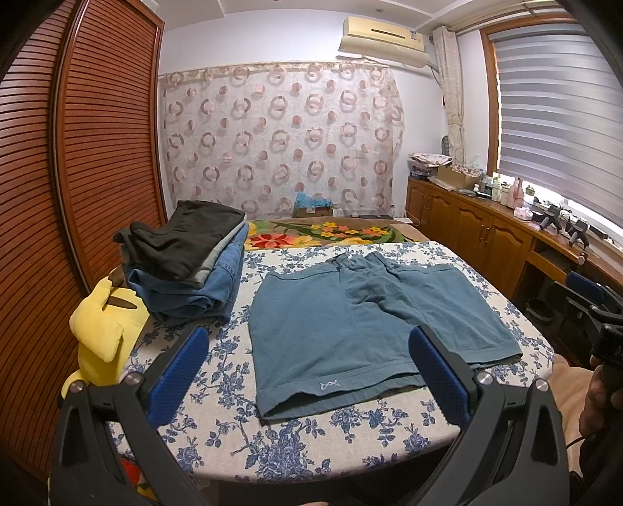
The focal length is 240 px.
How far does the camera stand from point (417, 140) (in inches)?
81.88

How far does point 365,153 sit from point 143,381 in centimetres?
233.8

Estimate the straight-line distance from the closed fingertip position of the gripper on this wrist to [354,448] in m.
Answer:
0.17

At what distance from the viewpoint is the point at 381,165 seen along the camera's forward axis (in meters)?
2.12

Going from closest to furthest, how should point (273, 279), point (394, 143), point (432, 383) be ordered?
point (432, 383) → point (273, 279) → point (394, 143)

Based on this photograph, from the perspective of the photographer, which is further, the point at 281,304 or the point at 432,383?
the point at 281,304

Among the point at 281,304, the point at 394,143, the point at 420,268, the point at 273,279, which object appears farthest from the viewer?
the point at 394,143

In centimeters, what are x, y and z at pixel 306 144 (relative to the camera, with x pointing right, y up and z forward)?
(-2.6, 104.3, 201.0)

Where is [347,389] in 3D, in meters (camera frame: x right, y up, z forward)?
(0.043, -0.147, 0.237)

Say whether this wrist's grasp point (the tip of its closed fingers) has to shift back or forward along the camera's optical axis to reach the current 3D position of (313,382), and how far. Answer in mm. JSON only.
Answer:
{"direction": "forward", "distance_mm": 119}

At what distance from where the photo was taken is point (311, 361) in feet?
0.91

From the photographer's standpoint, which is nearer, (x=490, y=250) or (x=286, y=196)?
(x=490, y=250)

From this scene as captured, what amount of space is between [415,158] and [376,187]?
1.633 feet

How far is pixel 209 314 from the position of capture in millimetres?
324

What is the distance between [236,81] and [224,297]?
2166 mm

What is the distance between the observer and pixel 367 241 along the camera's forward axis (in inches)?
52.18

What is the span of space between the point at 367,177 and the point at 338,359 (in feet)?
7.10

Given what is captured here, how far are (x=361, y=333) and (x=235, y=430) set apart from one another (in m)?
0.21

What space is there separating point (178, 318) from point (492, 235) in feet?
5.52

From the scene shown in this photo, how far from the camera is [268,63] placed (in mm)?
1590

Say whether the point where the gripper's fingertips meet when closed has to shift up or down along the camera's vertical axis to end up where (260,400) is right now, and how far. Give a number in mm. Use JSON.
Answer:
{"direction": "down", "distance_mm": 116}

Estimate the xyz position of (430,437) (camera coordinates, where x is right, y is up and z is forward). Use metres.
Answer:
(0.128, -0.189, 0.175)

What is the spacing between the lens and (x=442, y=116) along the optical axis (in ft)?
6.43

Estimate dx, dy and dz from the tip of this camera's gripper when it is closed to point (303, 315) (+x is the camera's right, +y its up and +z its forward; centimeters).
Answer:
(-0.9, -5.1, 22.6)

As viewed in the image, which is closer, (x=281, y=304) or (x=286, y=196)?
(x=281, y=304)

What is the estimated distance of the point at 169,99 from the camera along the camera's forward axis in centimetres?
157.8

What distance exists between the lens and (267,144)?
196.2 cm
